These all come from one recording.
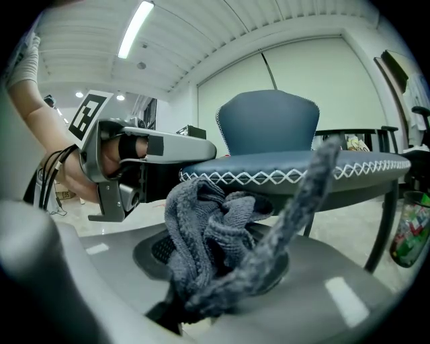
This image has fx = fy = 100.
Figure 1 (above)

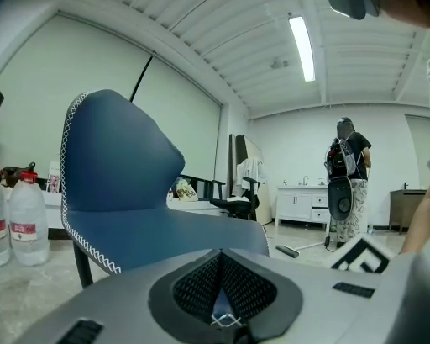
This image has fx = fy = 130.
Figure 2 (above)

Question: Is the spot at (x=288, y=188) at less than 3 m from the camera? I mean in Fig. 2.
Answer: yes

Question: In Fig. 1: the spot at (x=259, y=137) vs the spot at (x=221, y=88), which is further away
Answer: the spot at (x=221, y=88)

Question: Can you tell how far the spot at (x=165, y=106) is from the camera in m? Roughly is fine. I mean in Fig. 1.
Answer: approximately 3.1 m

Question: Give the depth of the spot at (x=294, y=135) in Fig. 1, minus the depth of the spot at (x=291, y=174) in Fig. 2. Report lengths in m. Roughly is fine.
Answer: -2.3 m

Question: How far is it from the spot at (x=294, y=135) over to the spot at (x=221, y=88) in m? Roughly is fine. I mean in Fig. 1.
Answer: approximately 2.3 m

